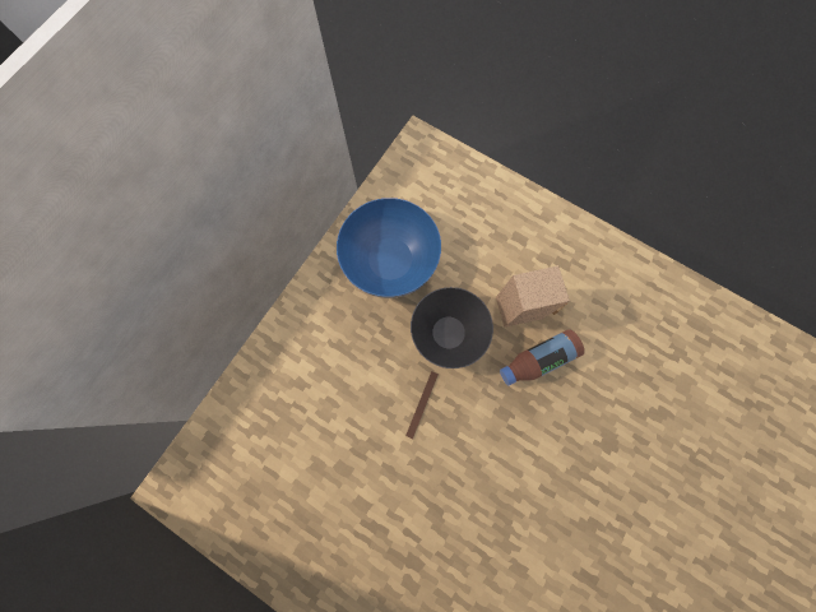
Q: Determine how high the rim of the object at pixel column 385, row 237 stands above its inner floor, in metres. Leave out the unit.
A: 0.064
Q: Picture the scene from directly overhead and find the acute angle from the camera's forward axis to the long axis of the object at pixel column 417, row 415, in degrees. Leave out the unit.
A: 23
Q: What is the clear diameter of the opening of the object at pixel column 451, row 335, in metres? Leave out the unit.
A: 0.132
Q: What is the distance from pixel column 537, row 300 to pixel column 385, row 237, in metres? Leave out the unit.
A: 0.306
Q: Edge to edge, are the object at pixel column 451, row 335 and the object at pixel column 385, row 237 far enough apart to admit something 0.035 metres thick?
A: No
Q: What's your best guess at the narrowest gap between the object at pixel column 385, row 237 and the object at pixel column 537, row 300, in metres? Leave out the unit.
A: 0.115
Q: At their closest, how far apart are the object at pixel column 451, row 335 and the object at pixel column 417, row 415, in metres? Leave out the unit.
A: 0.036
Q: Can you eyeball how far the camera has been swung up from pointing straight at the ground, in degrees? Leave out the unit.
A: 14
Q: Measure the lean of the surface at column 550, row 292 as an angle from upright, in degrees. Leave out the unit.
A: 90
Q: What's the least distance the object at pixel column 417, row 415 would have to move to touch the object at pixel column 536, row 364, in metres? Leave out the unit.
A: 0.103
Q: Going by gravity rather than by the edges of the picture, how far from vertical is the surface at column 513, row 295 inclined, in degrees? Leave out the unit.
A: 1
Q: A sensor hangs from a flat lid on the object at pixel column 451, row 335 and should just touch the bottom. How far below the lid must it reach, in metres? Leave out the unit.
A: 0.053
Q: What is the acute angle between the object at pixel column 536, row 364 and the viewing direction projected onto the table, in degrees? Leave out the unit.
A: 65
